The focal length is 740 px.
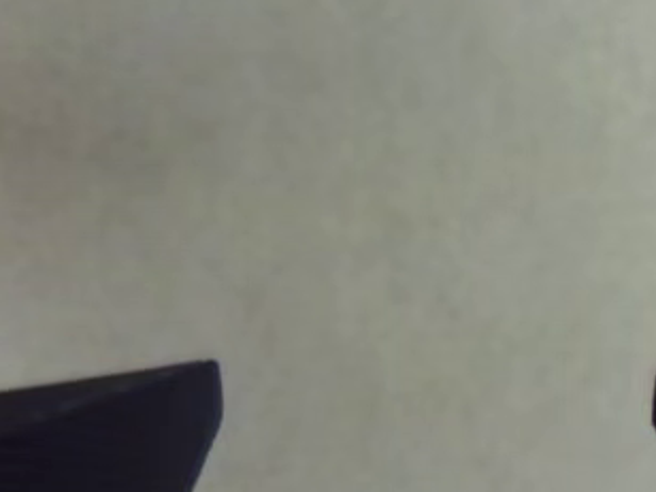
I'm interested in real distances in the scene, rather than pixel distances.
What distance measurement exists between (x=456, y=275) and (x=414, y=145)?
0.042 metres

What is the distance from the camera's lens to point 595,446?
255mm

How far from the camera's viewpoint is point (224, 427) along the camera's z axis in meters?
0.193

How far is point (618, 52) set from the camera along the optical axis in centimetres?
22.2

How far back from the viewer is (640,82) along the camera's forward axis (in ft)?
0.748

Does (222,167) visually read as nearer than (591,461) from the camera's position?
Yes

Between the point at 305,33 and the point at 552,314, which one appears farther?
the point at 552,314

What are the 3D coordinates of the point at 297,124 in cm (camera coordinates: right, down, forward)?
(-0.8, -3.0, 18.4)

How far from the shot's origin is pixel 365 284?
0.201m

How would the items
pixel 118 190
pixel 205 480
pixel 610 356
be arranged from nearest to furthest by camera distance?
pixel 118 190
pixel 205 480
pixel 610 356

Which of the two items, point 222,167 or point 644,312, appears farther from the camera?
point 644,312

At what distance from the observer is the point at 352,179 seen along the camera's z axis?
0.633 ft

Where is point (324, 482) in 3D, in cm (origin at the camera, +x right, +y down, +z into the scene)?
(-0.2, 6.9, 20.9)

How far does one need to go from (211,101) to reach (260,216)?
0.103 ft

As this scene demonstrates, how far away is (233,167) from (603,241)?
0.426ft

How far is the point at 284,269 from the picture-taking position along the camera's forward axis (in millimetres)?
191

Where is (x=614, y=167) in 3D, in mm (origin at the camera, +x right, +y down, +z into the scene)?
(95, -26, 230)

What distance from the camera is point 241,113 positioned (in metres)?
0.177

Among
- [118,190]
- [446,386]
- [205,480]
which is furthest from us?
[446,386]

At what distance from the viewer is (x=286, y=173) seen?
18.5cm

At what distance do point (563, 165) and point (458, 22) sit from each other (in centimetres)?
5.8

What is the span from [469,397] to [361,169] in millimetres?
82

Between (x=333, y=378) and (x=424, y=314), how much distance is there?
0.107 feet
